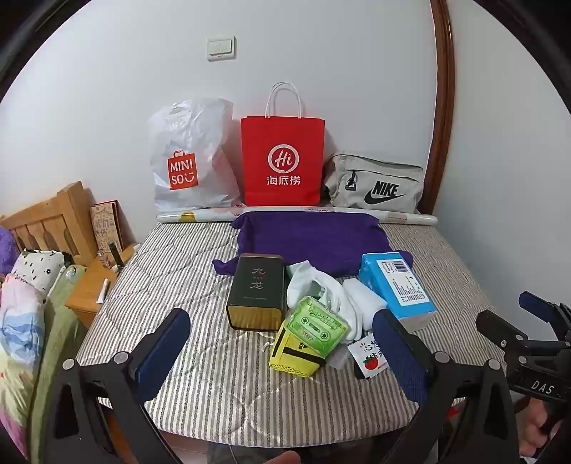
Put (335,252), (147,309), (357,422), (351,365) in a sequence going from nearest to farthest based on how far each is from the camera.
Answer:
(357,422)
(351,365)
(147,309)
(335,252)

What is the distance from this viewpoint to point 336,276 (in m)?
0.42

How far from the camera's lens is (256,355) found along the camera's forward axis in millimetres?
291

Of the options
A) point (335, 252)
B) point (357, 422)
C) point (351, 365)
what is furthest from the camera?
point (335, 252)

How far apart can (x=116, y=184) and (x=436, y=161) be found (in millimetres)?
1264

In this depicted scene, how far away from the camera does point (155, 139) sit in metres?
0.48

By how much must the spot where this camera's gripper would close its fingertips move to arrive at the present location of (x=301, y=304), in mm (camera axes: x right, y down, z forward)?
(26, 41, 158)

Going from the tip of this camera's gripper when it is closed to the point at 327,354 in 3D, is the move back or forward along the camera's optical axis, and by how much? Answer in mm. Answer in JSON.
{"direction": "forward", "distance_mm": 129}

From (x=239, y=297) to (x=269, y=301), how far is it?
4.4 centimetres

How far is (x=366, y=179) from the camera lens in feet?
1.95

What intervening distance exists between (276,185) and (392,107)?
0.51 metres

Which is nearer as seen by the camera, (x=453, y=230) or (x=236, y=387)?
(x=236, y=387)

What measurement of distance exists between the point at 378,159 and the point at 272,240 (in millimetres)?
417

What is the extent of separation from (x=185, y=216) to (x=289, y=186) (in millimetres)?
309

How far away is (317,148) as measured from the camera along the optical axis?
558 mm

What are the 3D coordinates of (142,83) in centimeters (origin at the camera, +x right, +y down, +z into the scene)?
(-46.6, -54.9, 46.3)

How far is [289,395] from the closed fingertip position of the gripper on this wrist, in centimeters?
19.5

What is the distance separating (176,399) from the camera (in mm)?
220

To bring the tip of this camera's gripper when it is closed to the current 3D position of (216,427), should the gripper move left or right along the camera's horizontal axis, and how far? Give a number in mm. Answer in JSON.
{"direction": "left", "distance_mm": 82}

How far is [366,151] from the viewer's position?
0.68m

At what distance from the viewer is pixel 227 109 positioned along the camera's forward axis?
0.50m

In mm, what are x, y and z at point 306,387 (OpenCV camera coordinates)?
(32, 188, 253)

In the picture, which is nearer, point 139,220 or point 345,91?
point 345,91

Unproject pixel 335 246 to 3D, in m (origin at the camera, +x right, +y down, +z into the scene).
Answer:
(0.126, -0.003, 0.506)

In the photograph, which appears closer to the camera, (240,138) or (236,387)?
(236,387)

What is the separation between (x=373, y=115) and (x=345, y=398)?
0.78 m

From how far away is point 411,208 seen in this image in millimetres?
622
